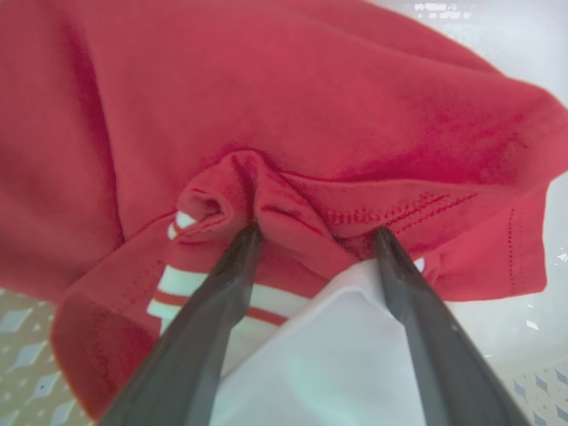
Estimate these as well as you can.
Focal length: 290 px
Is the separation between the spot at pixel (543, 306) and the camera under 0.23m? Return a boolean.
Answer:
True
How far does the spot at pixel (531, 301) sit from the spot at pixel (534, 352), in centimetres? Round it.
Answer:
3cm.
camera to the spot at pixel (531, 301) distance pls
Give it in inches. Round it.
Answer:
6in.
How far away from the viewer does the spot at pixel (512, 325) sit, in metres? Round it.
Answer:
0.14m.
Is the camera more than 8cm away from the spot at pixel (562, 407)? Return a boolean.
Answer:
True
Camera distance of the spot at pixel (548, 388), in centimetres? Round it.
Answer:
12cm.
